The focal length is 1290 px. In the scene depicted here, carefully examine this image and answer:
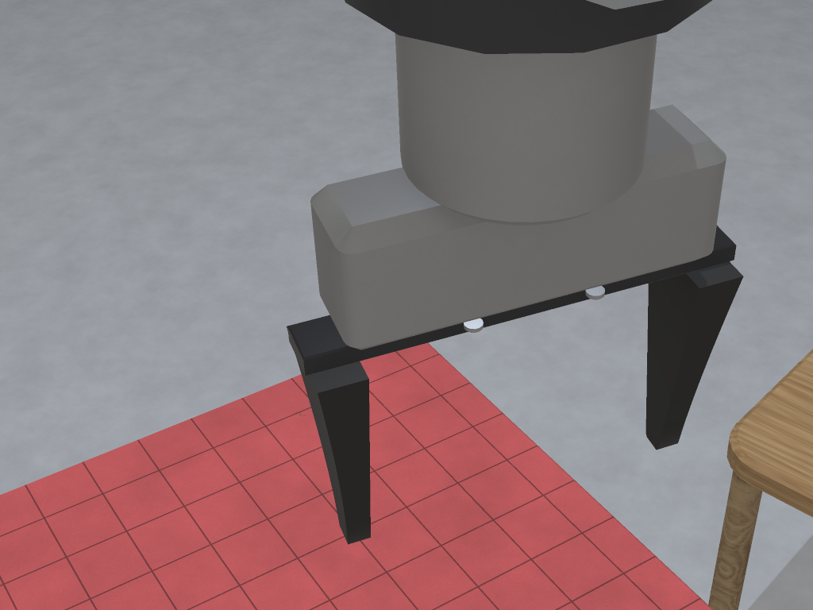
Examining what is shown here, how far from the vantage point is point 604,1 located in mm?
218

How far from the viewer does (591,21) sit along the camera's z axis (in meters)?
0.244

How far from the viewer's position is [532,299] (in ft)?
1.057

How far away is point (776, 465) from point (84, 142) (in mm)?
1757

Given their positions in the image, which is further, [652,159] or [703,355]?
[703,355]

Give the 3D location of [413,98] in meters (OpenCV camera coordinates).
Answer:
(0.001, -0.046, 0.285)

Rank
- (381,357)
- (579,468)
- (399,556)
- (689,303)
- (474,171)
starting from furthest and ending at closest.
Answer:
(579,468), (381,357), (399,556), (689,303), (474,171)

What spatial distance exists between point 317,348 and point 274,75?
2474 millimetres

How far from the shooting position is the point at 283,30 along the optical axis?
2.912 m

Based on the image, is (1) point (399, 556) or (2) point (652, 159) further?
(1) point (399, 556)

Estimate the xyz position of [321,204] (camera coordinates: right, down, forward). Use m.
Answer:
(-0.020, -0.024, 0.307)

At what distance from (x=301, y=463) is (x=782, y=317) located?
146.8 centimetres

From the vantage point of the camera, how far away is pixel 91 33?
9.561 feet

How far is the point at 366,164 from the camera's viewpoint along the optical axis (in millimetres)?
2424

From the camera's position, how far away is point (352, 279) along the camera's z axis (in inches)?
11.75

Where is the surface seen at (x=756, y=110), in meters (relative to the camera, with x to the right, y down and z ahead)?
(0.697, -0.389, 2.575)

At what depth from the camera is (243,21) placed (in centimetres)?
295.4

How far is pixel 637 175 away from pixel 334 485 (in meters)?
0.124

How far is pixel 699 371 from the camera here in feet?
1.215

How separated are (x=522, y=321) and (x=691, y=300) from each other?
168.1cm

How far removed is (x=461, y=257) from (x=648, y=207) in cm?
5.0

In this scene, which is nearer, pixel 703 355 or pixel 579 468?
pixel 703 355

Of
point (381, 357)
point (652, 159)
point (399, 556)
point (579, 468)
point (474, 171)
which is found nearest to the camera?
point (474, 171)
